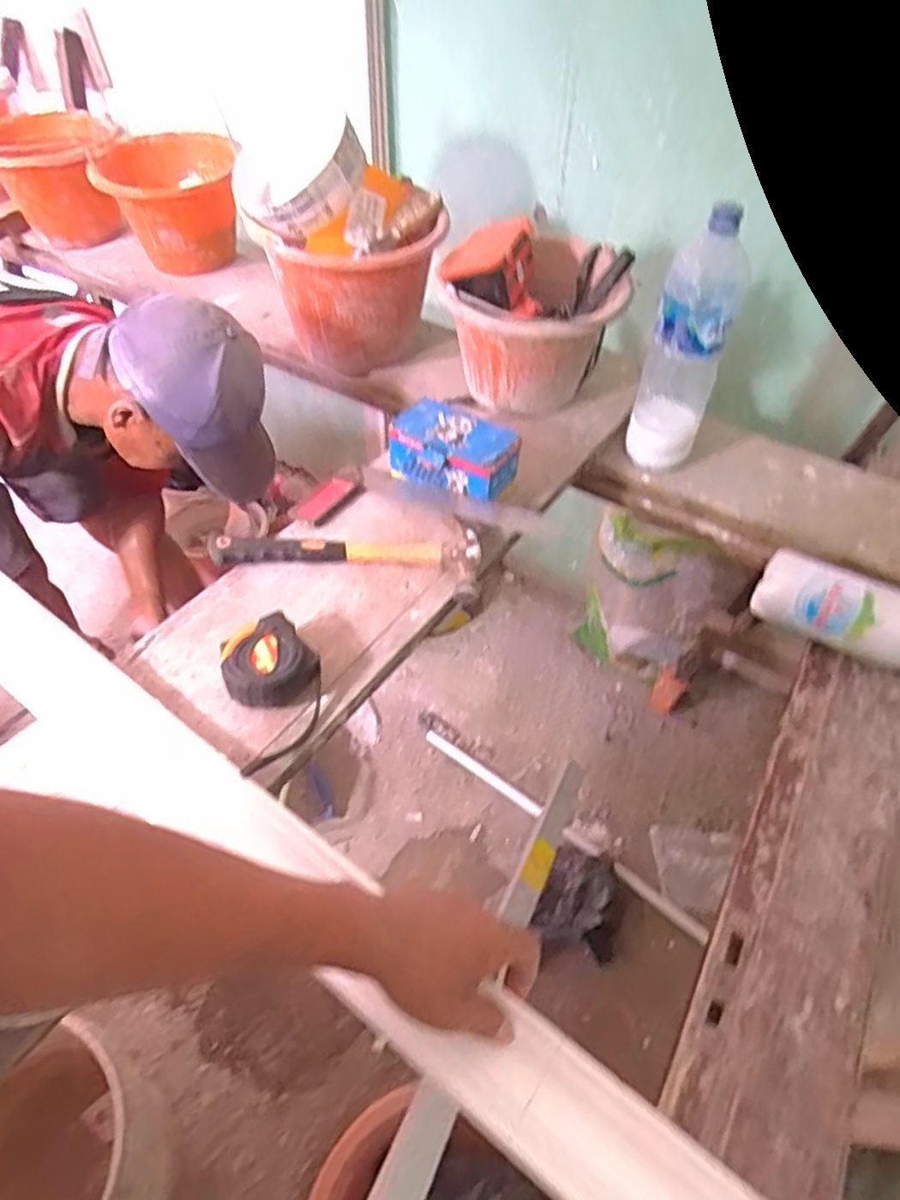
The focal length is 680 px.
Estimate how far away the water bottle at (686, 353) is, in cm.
80.5
